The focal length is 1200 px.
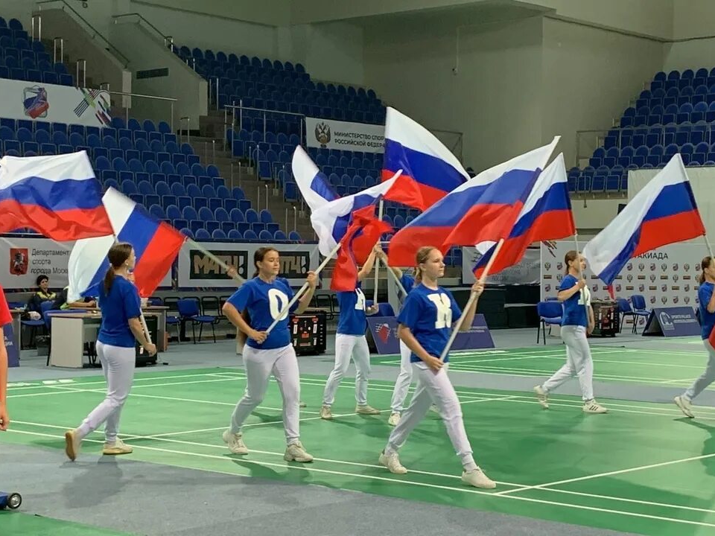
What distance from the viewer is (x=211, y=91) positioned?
38.1 meters

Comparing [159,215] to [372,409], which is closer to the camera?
[372,409]

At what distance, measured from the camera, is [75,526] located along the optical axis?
347 inches

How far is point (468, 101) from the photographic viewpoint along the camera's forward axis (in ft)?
136

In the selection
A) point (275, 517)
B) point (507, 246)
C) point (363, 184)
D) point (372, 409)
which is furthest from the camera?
point (363, 184)

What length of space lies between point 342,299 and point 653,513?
20.8ft

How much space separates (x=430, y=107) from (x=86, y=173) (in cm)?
2906

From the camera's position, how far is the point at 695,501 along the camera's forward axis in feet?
32.5

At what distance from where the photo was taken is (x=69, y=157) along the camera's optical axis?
48.6 ft

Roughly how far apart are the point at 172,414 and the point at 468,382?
5950 mm

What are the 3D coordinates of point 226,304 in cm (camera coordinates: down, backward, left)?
(35, -1159, 127)

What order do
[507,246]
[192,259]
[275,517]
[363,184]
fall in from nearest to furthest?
[275,517] < [507,246] < [192,259] < [363,184]

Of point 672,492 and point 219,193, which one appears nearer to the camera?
point 672,492

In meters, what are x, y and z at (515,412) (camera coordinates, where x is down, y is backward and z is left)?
(1.90, -15.88, -2.08)

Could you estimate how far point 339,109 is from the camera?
41061mm

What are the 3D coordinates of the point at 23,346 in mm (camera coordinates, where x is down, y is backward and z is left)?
(1751, -26747, 7444)

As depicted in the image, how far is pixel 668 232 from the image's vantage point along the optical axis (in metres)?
15.4

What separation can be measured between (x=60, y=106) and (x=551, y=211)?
19558 mm

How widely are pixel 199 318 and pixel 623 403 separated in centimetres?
1382

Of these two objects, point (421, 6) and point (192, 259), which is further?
point (421, 6)

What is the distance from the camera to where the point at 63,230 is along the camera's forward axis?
47.0 feet

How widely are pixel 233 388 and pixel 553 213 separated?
622 centimetres

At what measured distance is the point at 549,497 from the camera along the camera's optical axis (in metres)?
10.0
